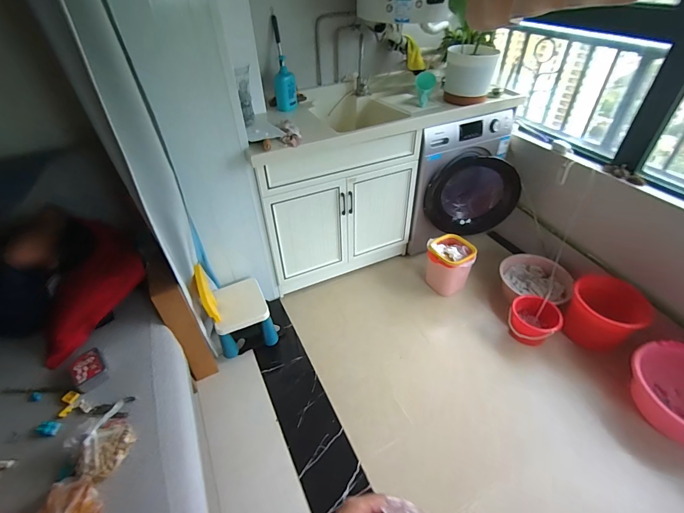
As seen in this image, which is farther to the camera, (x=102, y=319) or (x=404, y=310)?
(x=404, y=310)

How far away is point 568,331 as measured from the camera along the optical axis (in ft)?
5.38

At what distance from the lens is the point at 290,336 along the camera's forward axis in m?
1.81

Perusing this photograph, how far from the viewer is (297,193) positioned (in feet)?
5.33

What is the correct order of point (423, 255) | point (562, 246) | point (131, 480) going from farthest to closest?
1. point (423, 255)
2. point (562, 246)
3. point (131, 480)

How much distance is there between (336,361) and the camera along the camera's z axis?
168.4 centimetres

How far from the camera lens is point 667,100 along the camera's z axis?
1.39 metres

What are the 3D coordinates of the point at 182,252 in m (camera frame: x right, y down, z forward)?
(-0.644, -0.017, 1.409)

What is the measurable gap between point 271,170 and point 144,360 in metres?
0.86

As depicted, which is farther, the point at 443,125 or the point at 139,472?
the point at 443,125

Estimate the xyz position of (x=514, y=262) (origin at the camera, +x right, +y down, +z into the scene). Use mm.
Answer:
(997, 30, 2007)

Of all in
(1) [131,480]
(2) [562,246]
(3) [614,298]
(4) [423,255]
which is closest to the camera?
(1) [131,480]

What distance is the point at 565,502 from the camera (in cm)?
130.8

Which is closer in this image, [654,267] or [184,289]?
[184,289]

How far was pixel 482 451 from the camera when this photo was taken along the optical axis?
4.609 ft

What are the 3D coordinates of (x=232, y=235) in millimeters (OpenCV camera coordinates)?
(-534, -106, 1694)

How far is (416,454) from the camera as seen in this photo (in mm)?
1424

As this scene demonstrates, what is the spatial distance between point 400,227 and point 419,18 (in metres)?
1.04

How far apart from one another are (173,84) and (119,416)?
41.91 inches

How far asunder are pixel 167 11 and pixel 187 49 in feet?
0.37

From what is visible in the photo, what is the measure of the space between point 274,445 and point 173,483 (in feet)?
1.76

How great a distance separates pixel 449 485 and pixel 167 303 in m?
1.26

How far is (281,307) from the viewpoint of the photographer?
1936 mm
